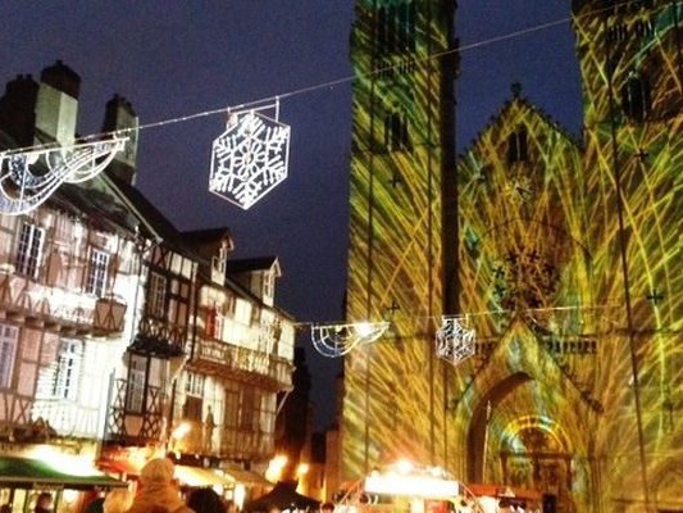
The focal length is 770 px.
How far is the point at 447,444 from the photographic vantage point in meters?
25.1

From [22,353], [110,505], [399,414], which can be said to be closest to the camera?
[110,505]

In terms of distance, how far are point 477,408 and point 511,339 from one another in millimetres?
2598

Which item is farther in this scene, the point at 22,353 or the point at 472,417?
the point at 472,417

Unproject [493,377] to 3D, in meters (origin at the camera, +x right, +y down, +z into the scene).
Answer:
(5.02, 3.99, 25.19)

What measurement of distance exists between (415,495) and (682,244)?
15774mm

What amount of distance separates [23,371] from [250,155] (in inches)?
381

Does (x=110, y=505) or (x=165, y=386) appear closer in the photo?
(x=110, y=505)

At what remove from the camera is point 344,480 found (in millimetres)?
26156

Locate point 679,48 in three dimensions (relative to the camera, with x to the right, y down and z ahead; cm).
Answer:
(1093, -673, 2470)

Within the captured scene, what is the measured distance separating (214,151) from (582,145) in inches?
754

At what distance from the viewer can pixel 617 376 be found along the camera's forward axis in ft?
77.8

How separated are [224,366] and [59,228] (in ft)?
27.7

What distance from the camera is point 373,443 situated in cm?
2604

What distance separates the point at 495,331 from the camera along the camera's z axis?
26.5m

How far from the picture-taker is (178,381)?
23.0 metres

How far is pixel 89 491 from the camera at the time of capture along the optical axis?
17612 mm

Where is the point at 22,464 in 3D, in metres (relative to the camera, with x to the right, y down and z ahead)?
(-6.34, 4.14, 15.27)

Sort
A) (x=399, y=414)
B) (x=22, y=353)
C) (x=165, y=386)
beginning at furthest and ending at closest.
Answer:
(x=399, y=414), (x=165, y=386), (x=22, y=353)

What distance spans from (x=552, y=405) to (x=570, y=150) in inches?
347

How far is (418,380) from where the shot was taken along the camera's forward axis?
2597 cm

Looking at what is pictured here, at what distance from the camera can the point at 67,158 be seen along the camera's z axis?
12.0m

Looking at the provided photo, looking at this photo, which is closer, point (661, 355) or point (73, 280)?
point (73, 280)
